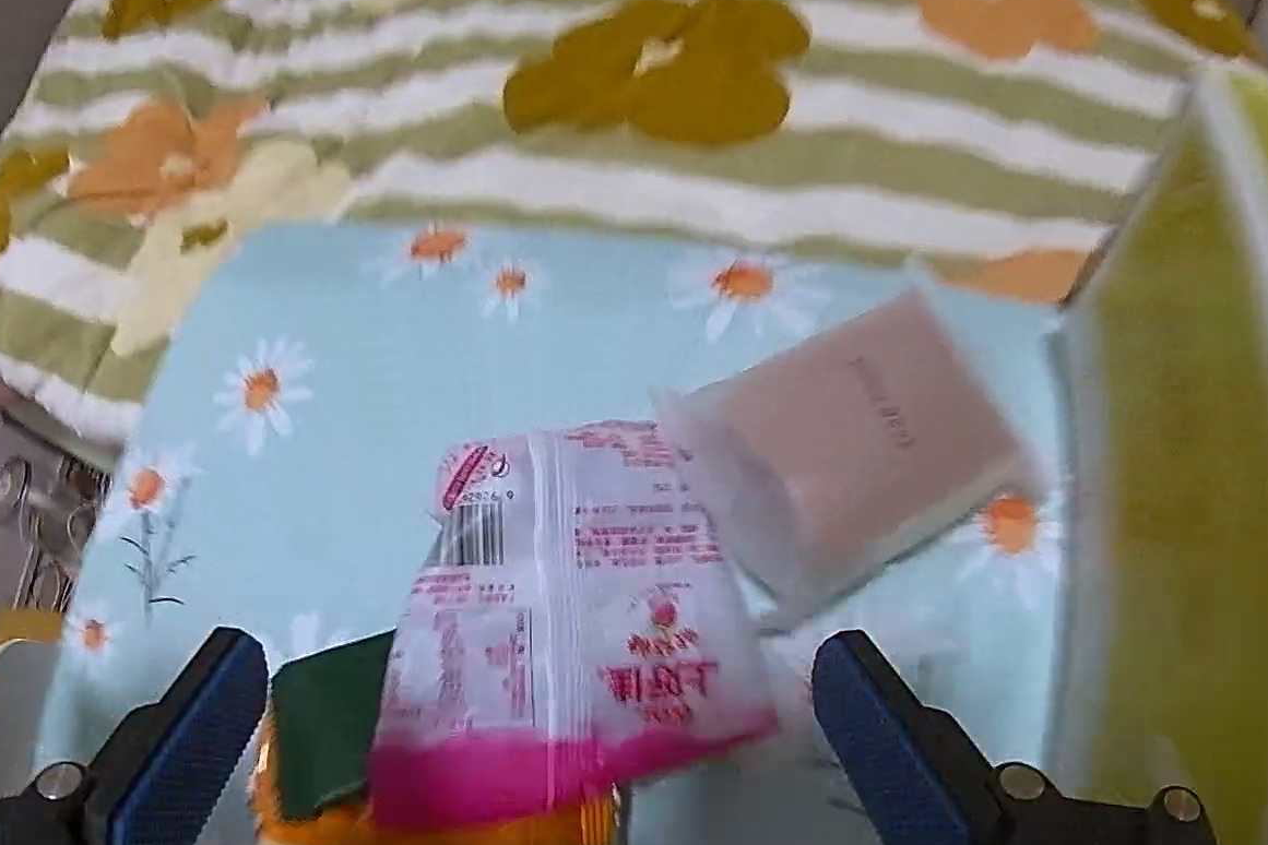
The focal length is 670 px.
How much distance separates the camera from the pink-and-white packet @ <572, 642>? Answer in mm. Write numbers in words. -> One hundred fifty-five millimetres
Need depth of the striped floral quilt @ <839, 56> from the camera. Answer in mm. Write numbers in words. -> Four hundred ninety-three millimetres
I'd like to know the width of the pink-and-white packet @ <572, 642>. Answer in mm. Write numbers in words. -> Eighty-seven millimetres
